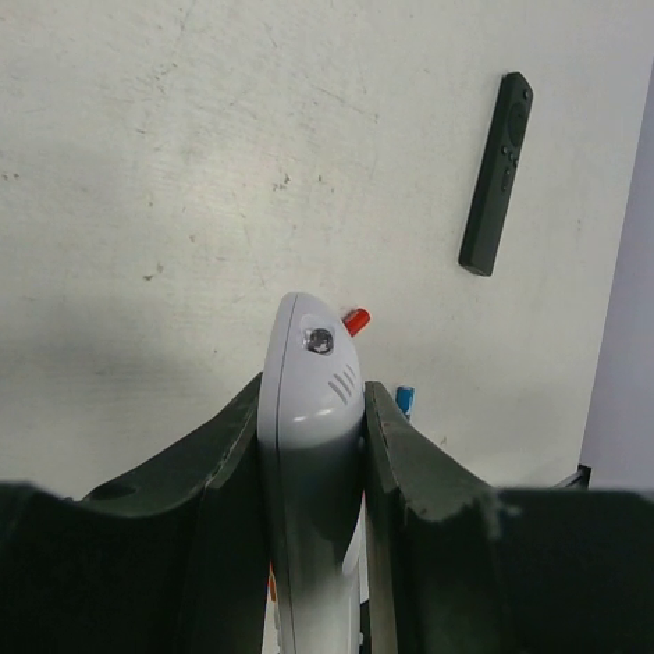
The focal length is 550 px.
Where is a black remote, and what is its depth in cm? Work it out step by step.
Location: (514, 100)
Edges: (473, 272), (521, 74)
Span in pixels = √((521 − 473)² + (272 − 74)²) = 204 px
Real span ≈ 15.2 cm
Depth = focal length × real span / span in pixels = 550 × 15.2 / 204 = 41.0 cm
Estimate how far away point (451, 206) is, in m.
0.38
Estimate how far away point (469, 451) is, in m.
0.48
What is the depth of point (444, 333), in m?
0.41
